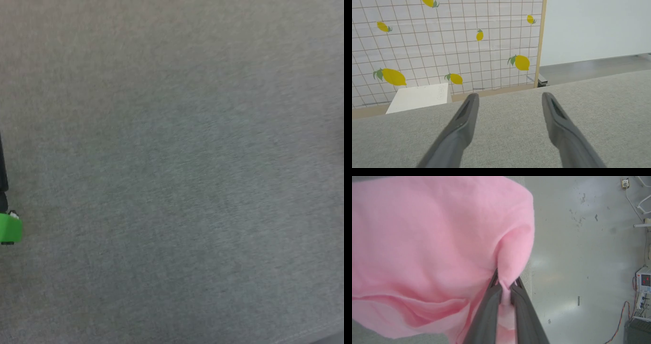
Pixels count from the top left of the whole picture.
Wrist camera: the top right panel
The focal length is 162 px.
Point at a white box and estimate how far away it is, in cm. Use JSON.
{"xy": [420, 97], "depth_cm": 67.2}
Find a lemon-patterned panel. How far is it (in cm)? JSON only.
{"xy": [408, 33], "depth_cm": 62.1}
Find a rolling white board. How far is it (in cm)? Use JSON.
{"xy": [607, 16], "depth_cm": 103.1}
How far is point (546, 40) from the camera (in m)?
0.999
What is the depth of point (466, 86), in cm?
80.6
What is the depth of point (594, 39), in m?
1.093
